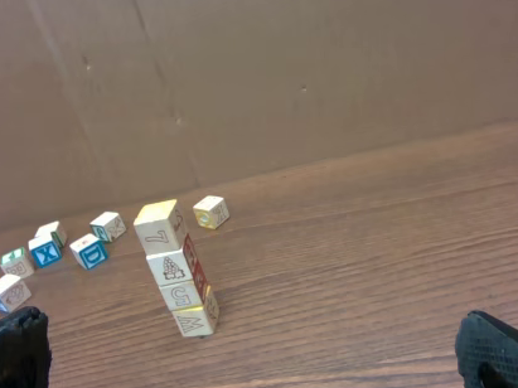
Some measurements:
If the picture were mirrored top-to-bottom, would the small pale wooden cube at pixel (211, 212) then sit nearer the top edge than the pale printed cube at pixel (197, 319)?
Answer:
No
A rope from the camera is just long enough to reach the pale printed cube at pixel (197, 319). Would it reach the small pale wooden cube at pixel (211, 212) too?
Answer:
No
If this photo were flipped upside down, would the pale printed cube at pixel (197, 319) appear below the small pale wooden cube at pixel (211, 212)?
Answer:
No
